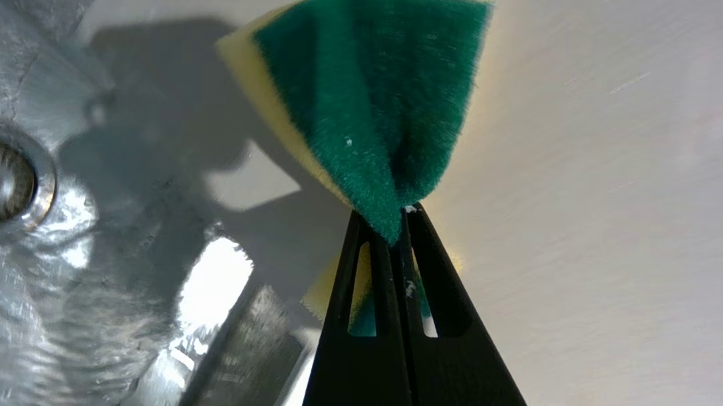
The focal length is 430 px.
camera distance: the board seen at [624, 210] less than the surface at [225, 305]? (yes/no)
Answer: yes
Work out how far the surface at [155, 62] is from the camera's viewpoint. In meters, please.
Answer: It's roughly 0.451 meters from the lens.
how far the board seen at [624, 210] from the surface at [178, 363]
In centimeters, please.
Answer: Looks like 45.9 centimeters.
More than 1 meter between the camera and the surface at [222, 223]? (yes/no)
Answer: no
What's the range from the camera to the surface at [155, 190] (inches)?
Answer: 17.4 inches, roughly.
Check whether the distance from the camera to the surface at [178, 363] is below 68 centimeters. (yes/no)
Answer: yes
